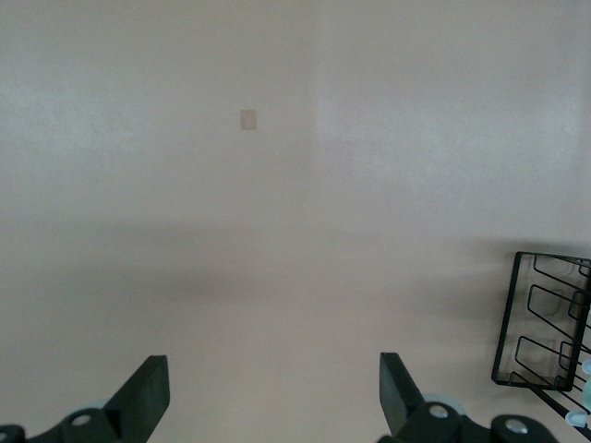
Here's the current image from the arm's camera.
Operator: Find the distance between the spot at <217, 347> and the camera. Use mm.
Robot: 590 mm.
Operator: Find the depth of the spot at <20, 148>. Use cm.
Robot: 54.3 cm.
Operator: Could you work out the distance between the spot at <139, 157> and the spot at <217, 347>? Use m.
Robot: 0.329 m.
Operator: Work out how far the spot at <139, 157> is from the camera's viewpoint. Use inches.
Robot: 21.6 in.
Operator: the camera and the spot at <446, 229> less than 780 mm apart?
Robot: Yes.
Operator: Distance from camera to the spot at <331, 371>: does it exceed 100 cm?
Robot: No.
